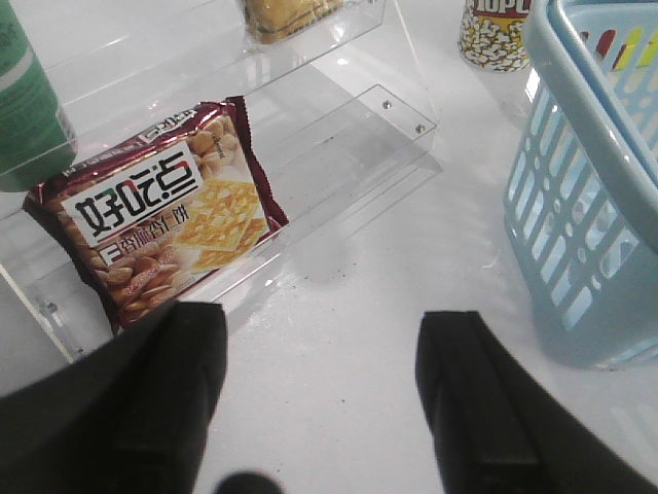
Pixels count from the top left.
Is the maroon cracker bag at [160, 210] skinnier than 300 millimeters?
yep

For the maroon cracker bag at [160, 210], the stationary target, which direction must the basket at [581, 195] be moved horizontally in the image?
left

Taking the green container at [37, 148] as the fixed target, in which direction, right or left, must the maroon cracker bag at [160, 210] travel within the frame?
left

